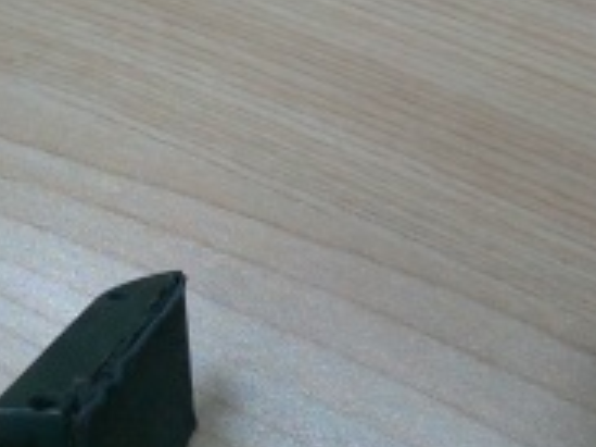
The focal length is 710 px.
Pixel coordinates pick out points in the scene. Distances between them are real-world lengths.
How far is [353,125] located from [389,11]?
3.2 cm

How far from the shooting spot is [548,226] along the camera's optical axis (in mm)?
118

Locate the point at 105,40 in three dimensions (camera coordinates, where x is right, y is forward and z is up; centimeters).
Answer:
(-3.9, 15.2, 3.7)

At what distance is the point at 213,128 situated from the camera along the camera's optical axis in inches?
5.36

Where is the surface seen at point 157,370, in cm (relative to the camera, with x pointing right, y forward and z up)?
(-1.5, 8.0, -1.7)

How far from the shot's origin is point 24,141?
138mm

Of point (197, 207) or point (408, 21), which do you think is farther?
point (408, 21)

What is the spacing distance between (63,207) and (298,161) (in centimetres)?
4.2

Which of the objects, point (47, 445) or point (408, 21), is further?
point (408, 21)

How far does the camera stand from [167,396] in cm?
8.3

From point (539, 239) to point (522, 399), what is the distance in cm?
2.9

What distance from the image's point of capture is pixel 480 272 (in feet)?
0.376

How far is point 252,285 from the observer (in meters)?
0.117

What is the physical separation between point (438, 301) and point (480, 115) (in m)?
0.040

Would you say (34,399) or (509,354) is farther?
(509,354)

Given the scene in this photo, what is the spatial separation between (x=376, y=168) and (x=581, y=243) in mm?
38

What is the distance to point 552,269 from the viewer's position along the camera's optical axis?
0.114 meters

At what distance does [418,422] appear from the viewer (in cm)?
10.2

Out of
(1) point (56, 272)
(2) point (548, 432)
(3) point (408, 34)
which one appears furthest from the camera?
(3) point (408, 34)

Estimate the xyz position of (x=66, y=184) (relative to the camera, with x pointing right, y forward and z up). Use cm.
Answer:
(-4.1, 13.2, 0.7)

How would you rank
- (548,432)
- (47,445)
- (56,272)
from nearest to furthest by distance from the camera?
(47,445)
(548,432)
(56,272)

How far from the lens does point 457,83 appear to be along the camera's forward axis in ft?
0.451

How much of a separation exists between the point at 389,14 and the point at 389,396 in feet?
0.272
